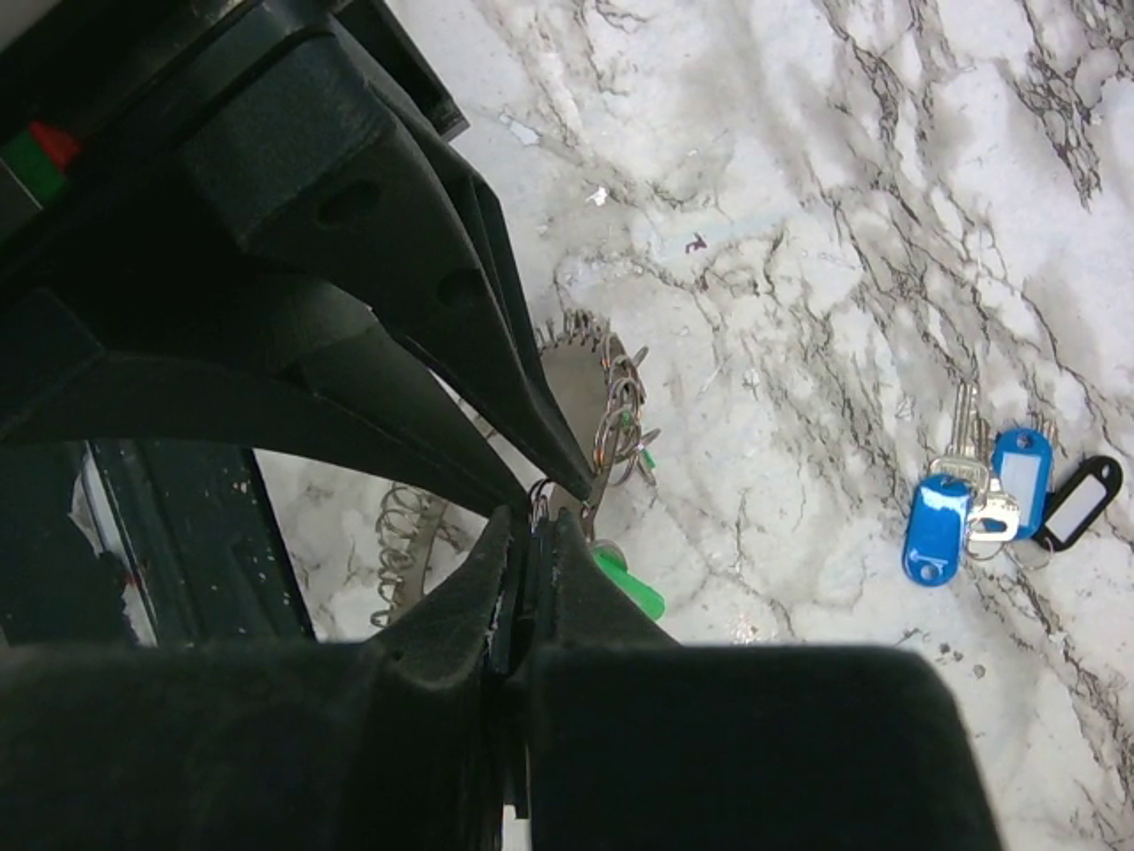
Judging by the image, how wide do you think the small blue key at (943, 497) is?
22 mm.

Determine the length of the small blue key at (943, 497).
48 mm.

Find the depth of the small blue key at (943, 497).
294 mm.

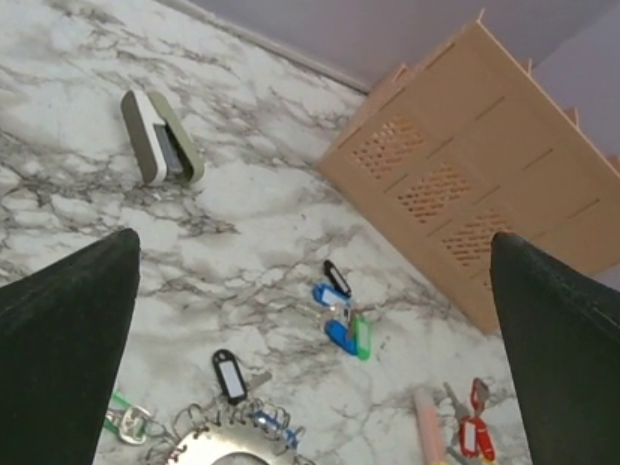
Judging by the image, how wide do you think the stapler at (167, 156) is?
52 mm.

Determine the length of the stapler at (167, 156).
93 mm.

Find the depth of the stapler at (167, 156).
561 mm.

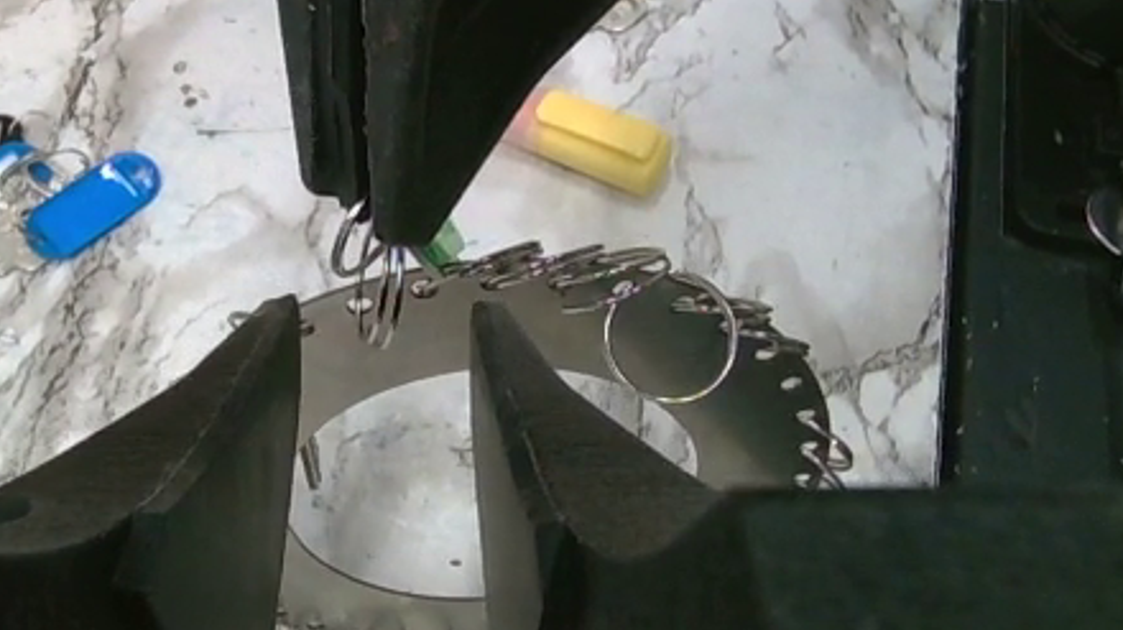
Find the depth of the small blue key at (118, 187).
337 mm.

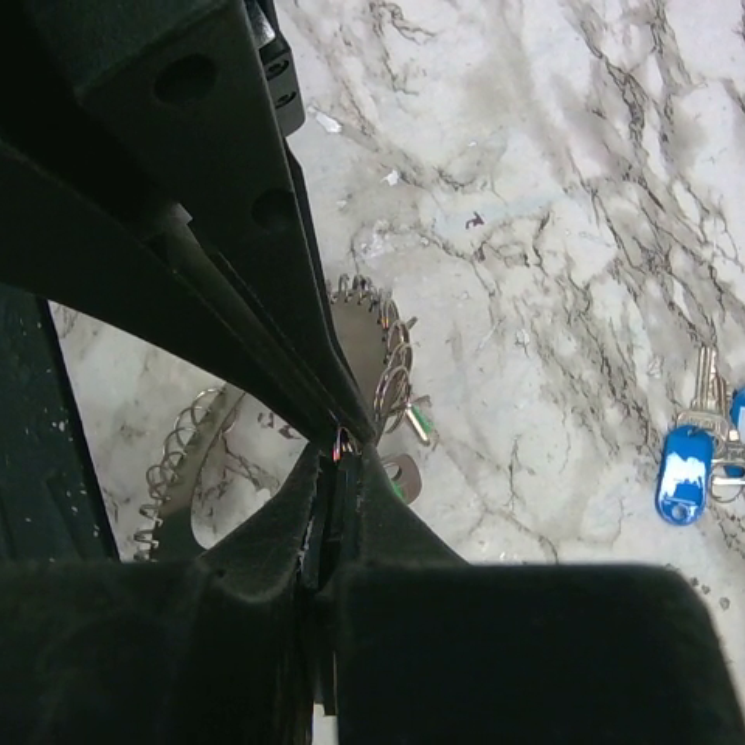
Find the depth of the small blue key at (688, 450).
293 mm.

